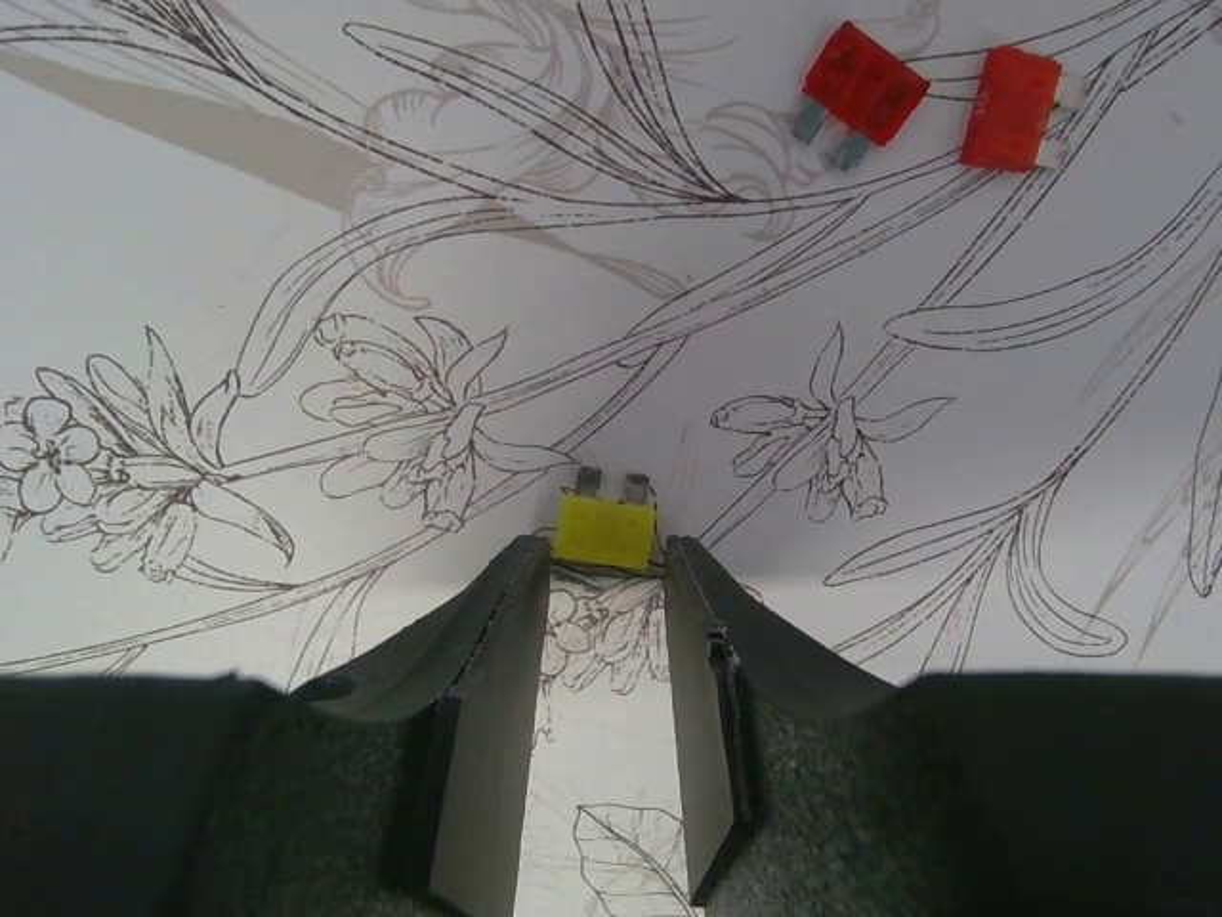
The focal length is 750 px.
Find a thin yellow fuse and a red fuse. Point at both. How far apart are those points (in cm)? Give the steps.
Thin yellow fuse: at (604, 533), depth: about 14.6 cm
Red fuse: at (1024, 85), depth: about 12.8 cm
Difference in the image plane: about 10.7 cm
Depth difference = 14.6 - 12.8 = 1.8 cm
Distance = sqrt(difference in the image plane^2 + depth difference^2) = sqrt(10.7^2 + 1.8^2) = 10.9 cm
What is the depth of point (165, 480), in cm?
14.5
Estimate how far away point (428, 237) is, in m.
0.13
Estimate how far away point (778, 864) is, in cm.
6.1
